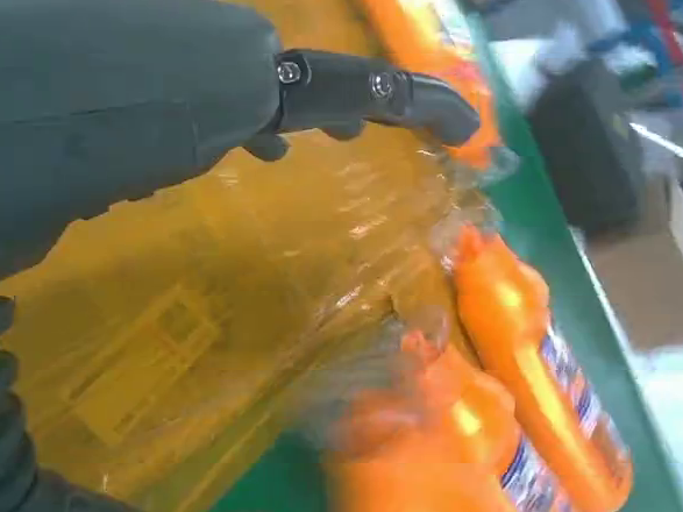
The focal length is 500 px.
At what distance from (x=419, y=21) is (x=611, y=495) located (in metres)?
0.418

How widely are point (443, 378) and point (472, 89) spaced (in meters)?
0.264

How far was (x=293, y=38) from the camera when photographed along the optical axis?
0.375 m

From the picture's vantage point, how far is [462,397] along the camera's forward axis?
313 millimetres

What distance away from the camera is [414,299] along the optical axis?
38.3 centimetres

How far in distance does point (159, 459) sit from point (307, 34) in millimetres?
318

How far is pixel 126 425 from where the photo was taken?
211 mm

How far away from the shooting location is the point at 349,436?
10.37 inches

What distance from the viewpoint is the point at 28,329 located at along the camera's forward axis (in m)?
0.196

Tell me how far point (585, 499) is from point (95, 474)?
1.160ft

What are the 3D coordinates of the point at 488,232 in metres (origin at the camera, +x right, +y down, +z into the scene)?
(0.121, -0.020, 0.406)

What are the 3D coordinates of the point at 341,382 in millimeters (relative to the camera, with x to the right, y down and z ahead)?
(0, 73, 287)

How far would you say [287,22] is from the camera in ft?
1.230

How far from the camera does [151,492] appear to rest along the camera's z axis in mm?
208

